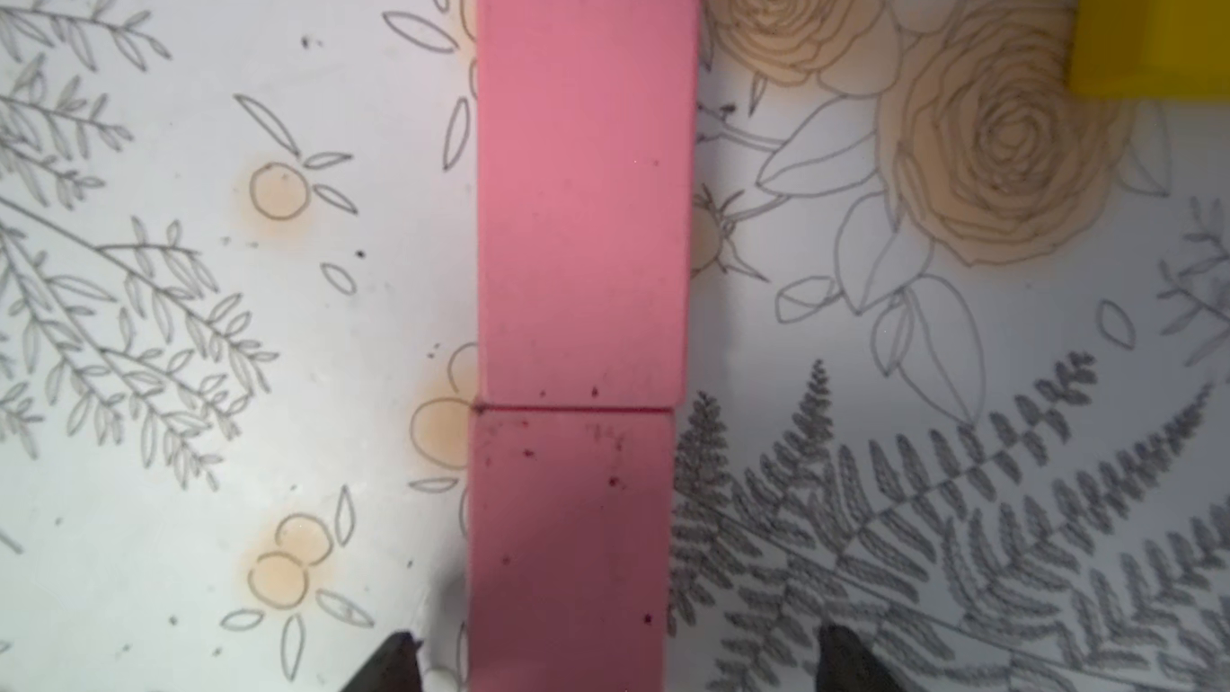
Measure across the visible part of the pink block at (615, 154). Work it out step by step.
Real size ≈ 2.8 cm
Edge pixels: (478, 152), (692, 156)
Apparent size = √((692 − 478)² + (156 − 152)²) = 214 px
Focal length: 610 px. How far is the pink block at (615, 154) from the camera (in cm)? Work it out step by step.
Distance = focal length × real size / apparent size = 610 × 2.8 / 214 = 8.0 cm
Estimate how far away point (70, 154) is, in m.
0.09
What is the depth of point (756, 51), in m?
0.09
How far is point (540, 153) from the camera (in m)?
0.08
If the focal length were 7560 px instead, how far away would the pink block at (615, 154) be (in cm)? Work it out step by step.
Distance = focal length × real size / apparent size = 7560 × 2.8 / 214 = 98.9 cm
